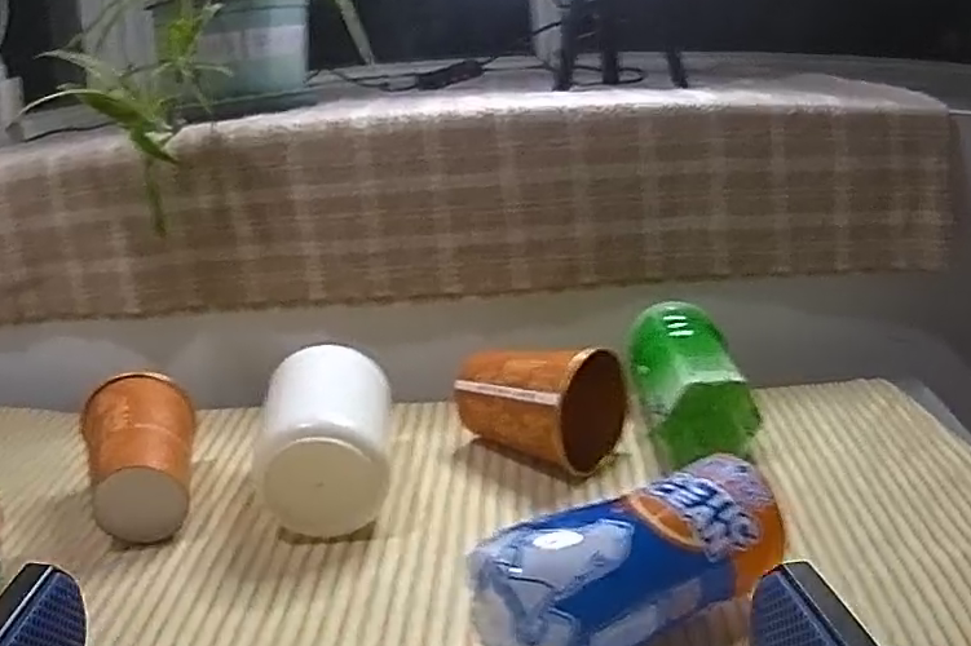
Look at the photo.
To check whether a tray fits between them, you run a ruler from the white cup at (320,456) toward the orange cup at (543,403). Which way in the picture does it point, left or right?
=> right
If a vertical line is drawn on the image halfway between the white cup at (320,456) and the orange cup at (543,403), is the white cup at (320,456) to its left or right?
=> left
If the camera wanted to lean toward the green bottle at (701,408), which way would it lean, right or left?
=> right
Is the green bottle at (701,408) more or less of a hazard to an arm working on the right side of the view than to one on the left?
=> more
